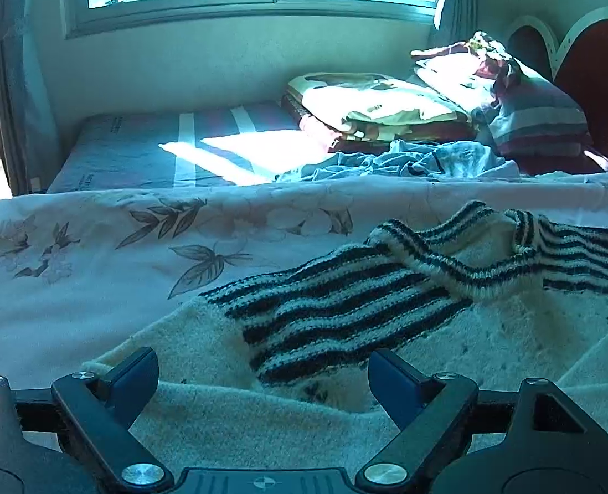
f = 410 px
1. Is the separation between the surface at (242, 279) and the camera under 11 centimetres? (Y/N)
N
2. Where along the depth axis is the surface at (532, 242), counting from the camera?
25.9 centimetres
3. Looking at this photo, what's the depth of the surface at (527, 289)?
21.5 centimetres
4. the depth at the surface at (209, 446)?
13.9 centimetres
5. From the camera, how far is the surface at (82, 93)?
144.9 centimetres
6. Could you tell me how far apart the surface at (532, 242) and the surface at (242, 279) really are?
19.9 centimetres
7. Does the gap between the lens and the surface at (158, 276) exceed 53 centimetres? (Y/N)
N
